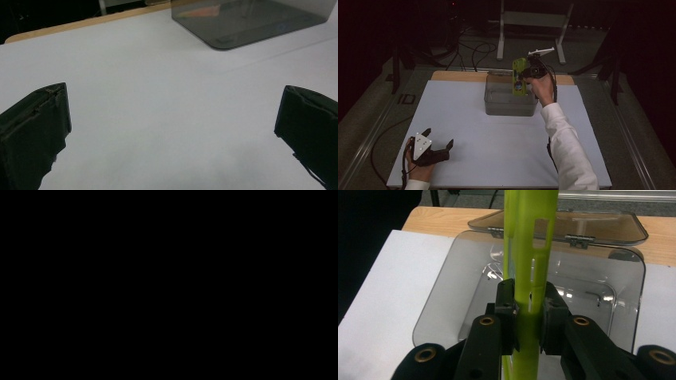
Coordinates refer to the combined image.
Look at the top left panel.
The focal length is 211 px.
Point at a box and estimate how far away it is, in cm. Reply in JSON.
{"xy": [259, 11], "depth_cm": 27.8}
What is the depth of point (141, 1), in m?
1.718
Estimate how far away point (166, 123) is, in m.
0.203
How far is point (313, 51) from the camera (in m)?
0.280
